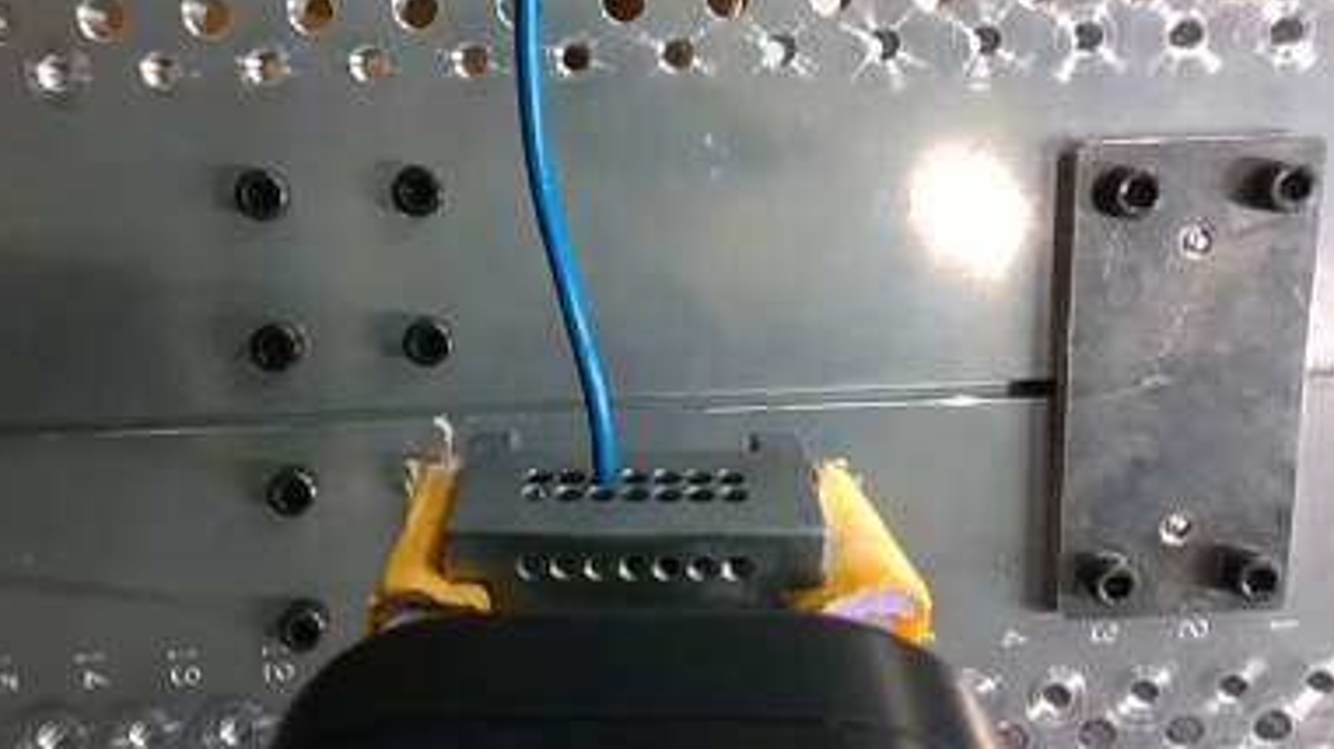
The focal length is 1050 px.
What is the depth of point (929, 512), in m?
0.226
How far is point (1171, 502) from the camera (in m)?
0.222
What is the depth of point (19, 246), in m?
0.211
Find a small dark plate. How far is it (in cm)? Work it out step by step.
Pixel: (1185, 376)
Edges: (1165, 612), (1193, 137)
Size in the image = sqrt((1193 - 1165)**2 + (612 - 137)**2) = 476 px
Actual size ~ 9.9 cm
Distance = focal length * actual size / size in the image = 1050 * 9.9 / 476 = 21.8 cm
